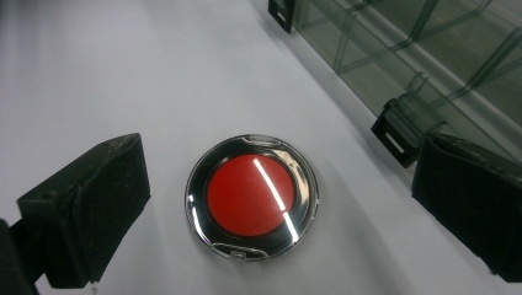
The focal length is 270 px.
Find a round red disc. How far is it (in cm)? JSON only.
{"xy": [250, 184], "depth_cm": 12.6}
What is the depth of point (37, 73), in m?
0.181
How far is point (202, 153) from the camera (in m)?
0.144
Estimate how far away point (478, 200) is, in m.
0.064
